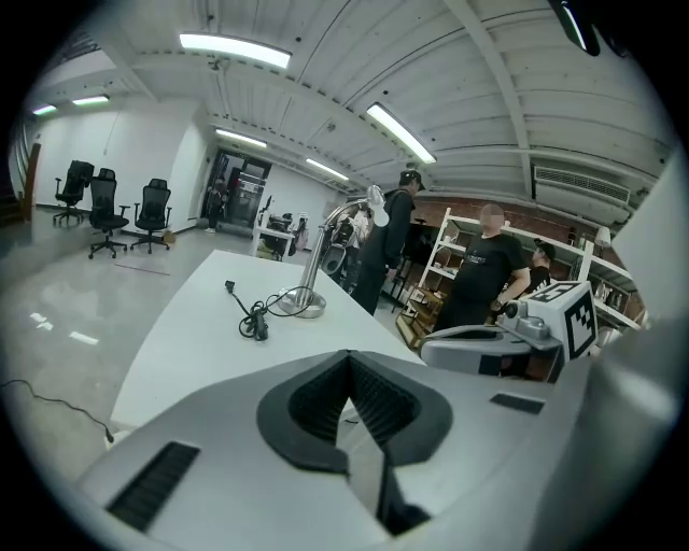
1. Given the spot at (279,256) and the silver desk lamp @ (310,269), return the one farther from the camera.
That's the spot at (279,256).
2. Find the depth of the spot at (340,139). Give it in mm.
The camera is 2637 millimeters from the spot at (340,139).
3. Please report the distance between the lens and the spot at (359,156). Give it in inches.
123.1 inches or so.
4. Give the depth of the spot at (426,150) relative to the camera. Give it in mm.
Looks like 1672 millimeters.
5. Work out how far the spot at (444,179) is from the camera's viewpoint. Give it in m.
Its depth is about 2.726 meters.
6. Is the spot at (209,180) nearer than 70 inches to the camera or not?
no
